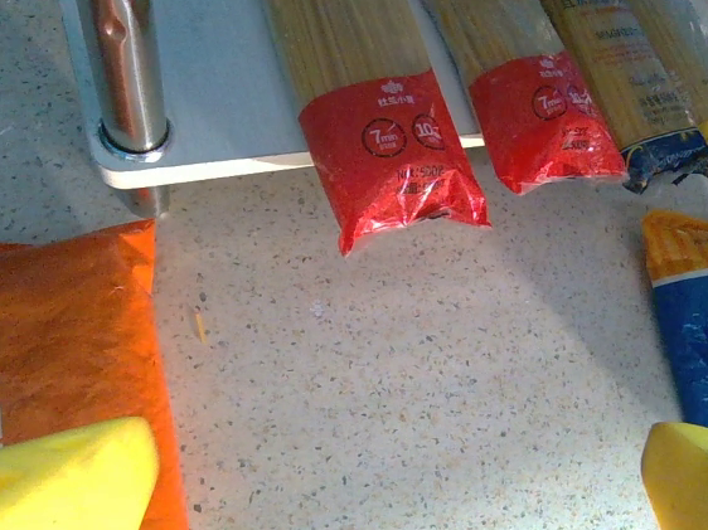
Operator: Swiping the red spaghetti pack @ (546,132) toward the gripper: right or left, from the camera's view?
Robot: Left
Operator: To get the red spaghetti pack out of the picture by the shortest sideways route, do I slide it right or left?
Robot: Right
